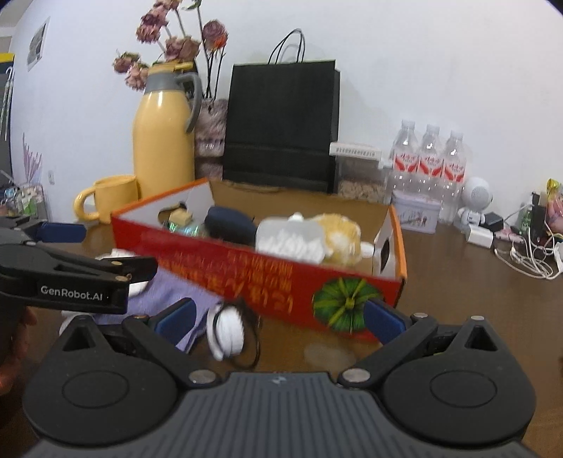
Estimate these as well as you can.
closer to viewer the sock at [169, 292] vs the surface at [394, 143]	The sock at [169, 292].
farther from lens, the surface at [188, 359] or the surface at [269, 88]	The surface at [269, 88].
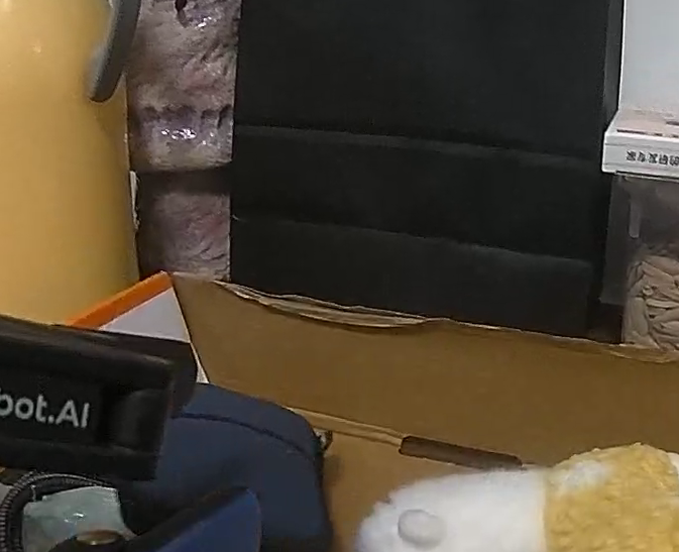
closer to viewer the surface at [640, 497] vs the surface at [433, 145]	The surface at [640, 497].
farther from lens, the yellow-and-white plush toy at [605, 530] or the surface at [581, 139]	The surface at [581, 139].
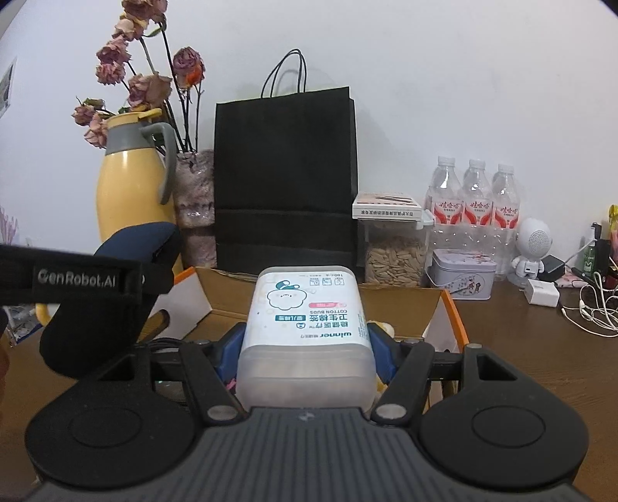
closer to viewer the white cotton-bud box at [307, 309] vs the open orange cardboard box at [448, 305]	The white cotton-bud box.
farther from lens, the surface at [332, 24] or the surface at [294, 282]	The surface at [332, 24].
